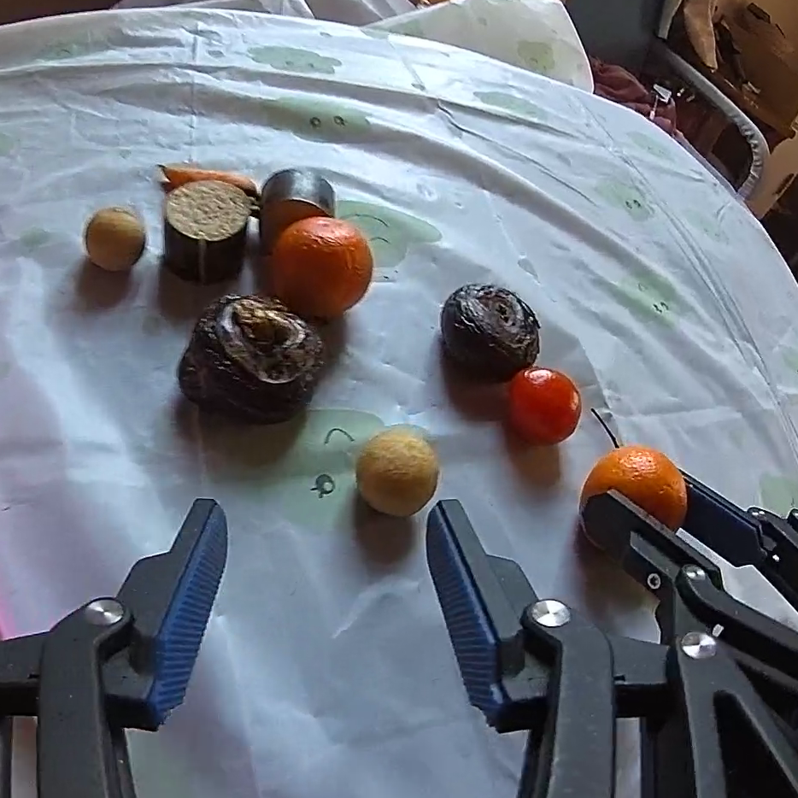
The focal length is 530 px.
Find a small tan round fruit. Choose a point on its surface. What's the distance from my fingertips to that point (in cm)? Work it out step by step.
Where the fingertips would meet: pixel (324, 509), depth ≈ 13.1 cm
Small tan round fruit: pixel (396, 467), depth ≈ 15.3 cm
Ahead = object depth - fingertip depth = 15.3 - 13.1 = 2.2 cm
Right of the fingertips ≈ 2.1 cm
Down from the fingertips ≈ -0.7 cm
Total distance = sqrt(ahead^2 + right^2 + down^2) = sqrt(2.2^2 + 2.1^2 + (-0.7)^2) = 3.1 cm
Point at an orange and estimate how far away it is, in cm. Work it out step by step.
Position in the image: (319, 259)
Opposite edges: (321, 216), (321, 319)
Span in pixels = 319 - 216 = 103 px
Real span ≈ 3.9 cm
Distance from the camera = focal length * real span / span in pixels = 530 * 3.9 / 103 = 20.1 cm
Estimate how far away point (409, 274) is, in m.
0.233
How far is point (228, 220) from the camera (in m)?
0.194
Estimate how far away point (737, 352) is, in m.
0.272
